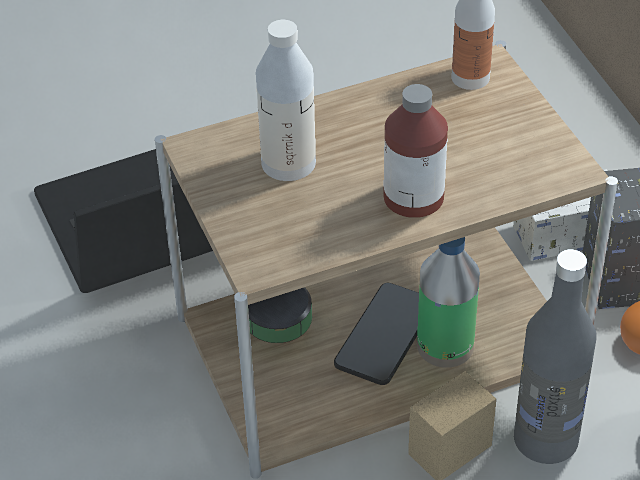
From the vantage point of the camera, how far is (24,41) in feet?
7.572

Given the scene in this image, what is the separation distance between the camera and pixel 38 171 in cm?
210.0

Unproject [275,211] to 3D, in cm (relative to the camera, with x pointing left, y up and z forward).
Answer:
(4.7, 3.0, 160.0)

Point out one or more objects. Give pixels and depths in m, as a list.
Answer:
- bottle (448, 305): 1.736 m
- phone (381, 335): 1.843 m

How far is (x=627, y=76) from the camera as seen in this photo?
2141mm

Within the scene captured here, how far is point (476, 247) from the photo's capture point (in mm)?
1957

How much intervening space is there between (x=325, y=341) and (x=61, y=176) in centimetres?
48.9

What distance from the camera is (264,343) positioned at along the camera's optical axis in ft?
6.065

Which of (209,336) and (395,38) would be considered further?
(395,38)

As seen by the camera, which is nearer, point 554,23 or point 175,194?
point 175,194

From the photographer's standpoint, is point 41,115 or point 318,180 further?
point 41,115

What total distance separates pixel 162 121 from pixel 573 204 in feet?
2.027

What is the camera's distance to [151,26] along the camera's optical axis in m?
2.328

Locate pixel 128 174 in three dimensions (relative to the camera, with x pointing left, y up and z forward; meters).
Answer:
(0.265, 0.091, 2.074)

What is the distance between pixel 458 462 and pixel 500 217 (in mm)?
309

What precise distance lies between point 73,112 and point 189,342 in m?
0.486

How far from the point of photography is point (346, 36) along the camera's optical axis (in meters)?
2.301

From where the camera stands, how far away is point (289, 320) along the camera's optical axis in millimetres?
1828
